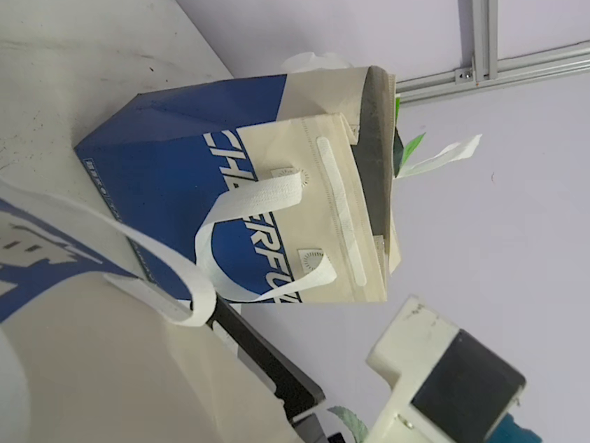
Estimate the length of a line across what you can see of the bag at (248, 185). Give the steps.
Physical span ≈ 28.1 cm
Endpoints: (98, 187), (391, 184)
Apparent span = √((391 − 98)² + (187 − 184)²) = 293 px
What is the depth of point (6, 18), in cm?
40.8
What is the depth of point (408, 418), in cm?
16.6
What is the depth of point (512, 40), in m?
0.706
